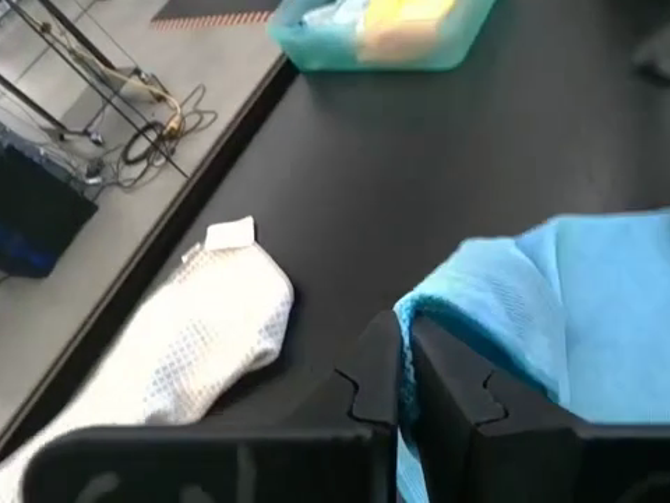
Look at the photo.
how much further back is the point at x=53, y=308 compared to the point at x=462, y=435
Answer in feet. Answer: ~7.3 feet
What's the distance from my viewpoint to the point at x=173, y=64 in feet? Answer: ~10.4 feet
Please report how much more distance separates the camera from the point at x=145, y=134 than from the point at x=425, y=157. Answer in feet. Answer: ~7.6 feet
